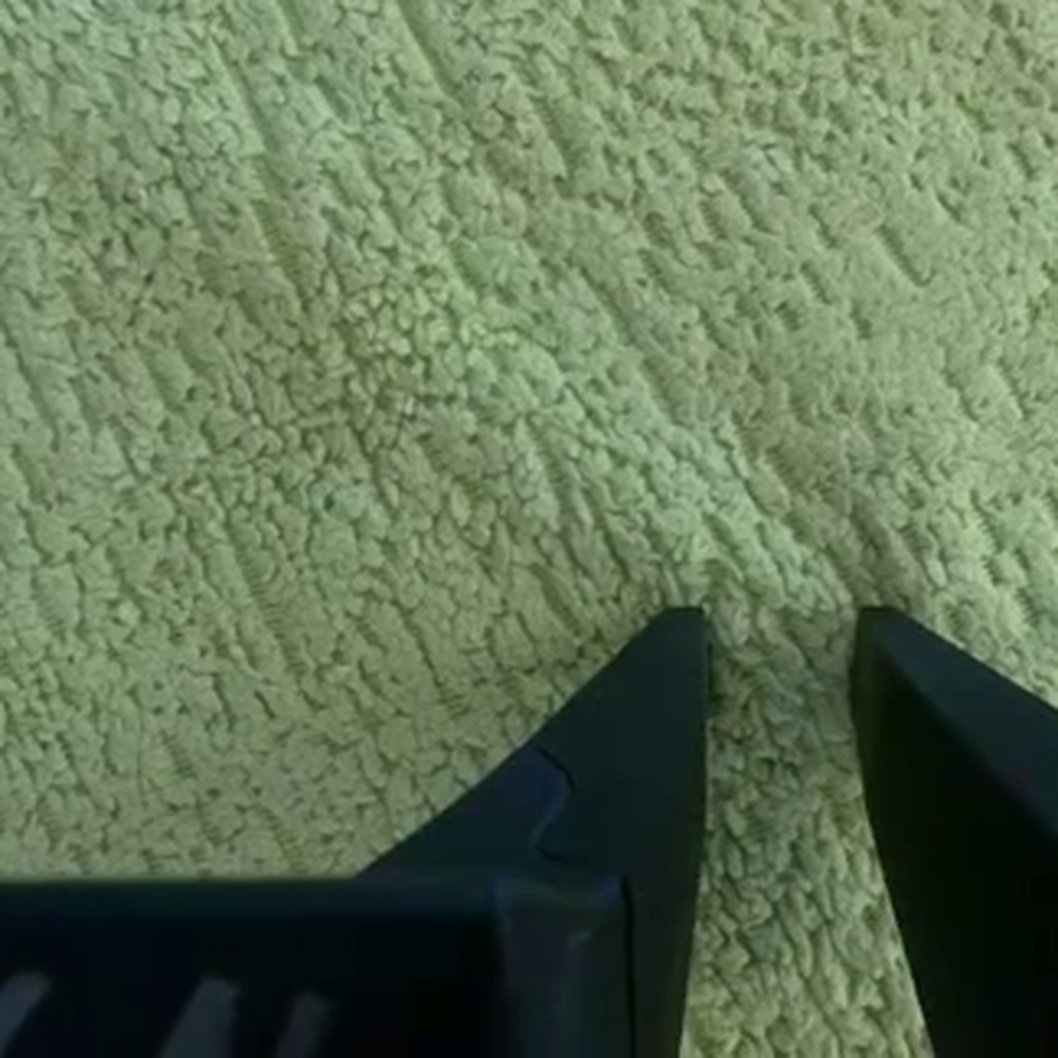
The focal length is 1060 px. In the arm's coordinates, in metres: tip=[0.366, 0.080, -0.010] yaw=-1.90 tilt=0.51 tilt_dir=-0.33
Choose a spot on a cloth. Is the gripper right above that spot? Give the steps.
Cloth: pixel (775, 641)
Going straight down, the gripper lands at: (781, 653)
Gap right in the picture ≈ -0.002 m
Gap up in the picture ≈ 0.002 m
Picture right, in the arm's axes = (cos(yaw), sin(yaw)) = (cos(-1.90), sin(-1.90)) = (-0.323, -0.946)
Picture up, in the arm's axes = (-sin(yaw), cos(yaw)) = (0.946, -0.323)
Move = gap right × picture right + gap up × picture up = -0.002 × (-0.323, -0.946) + 0.002 × (0.946, -0.323) = (0.003, 0.001) m
New position = tip + move = (0.366, 0.080) + (0.003, 0.001) = (0.369, 0.081) m
Length of the move = √(0.003² + 0.001²) = 0.003 m
Lined up (within 0.02 m)? 0.003 < 0.02, so yes
